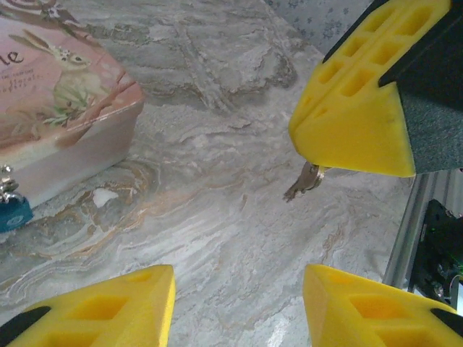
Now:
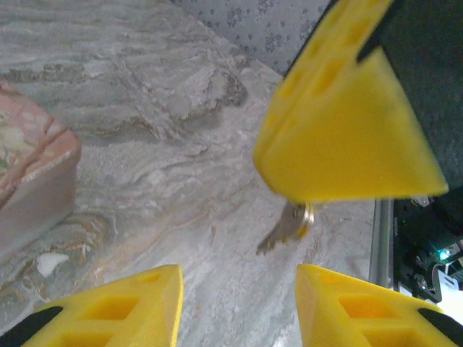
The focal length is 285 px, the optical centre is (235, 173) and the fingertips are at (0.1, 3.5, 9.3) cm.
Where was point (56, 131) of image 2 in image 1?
[126, 83]
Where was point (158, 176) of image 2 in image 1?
[201, 141]
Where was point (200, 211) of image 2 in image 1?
[235, 179]
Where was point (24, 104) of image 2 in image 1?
[103, 55]
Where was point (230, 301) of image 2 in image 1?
[249, 263]
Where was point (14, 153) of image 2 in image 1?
[92, 95]
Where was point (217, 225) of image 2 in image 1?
[249, 194]
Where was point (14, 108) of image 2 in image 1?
[95, 58]
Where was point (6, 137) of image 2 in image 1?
[87, 81]
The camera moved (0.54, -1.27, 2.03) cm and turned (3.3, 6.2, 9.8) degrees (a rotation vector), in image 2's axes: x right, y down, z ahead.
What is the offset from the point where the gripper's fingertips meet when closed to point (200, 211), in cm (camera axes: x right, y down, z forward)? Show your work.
Match in image 1: (235, 179)
Lens distortion: small
With the camera's turn undone = (235, 179) rotated by (-3.3, -6.2, -9.8) degrees = (207, 198)
Disparity in y = 198 − 211 = -13 px
Pixels from centre = 198 − 173 = 25 px
Depth = (focal length × move down − pixels from centre × move ahead) / disparity = (285 × (-1.27) − 25 × 2.03) / (-13) = (-361.95 − 50.75) / (-13) = -412.7 / (-13) = 31.7 cm
Right of the camera = (x − centre x) × depth / focal length = (200 − 235) × 31.7 / 285 = -3.9 cm
Down from the camera = (y − centre y) × depth / focal length = (211 − 173) × 31.7 / 285 = 4.2 cm
Offset = (right, down, depth) − fingertips = (-3.9, 4.2, 31.7) − (0.1, 3.5, 9.3) = (-4.0, 0.7, 22.4) cm
Would the fingertips close on that exact spot? no
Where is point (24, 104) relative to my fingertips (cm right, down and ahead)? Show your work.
Match in image 1: (103, 55)
Lens distortion: small
With the camera's turn undone = (103, 55) rotated by (-3.3, -6.2, -9.8) degrees = (49, 95)
Disparity in x = 49 − 24 = 25 px
Pixels from centre = 49 − 235 = -186 px
Depth = (focal length × move right − pixels from centre × move ahead) / disparity = (285 × 0.54 − (-186) × 2.03) / 25 = (153.9 − (-377.58)) / 25 = 531.48 / 25 = 21.3 cm
Right of the camera ≈ -16.0 cm
Down from the camera ≈ -5.3 cm
Offset = (right, down, depth) − fingertips = (-16.0, -5.3, 21.3) − (0.1, 3.5, 9.3) = (-16.1, -8.8, 12.0) cm
Would the fingertips close on that exact spot? no
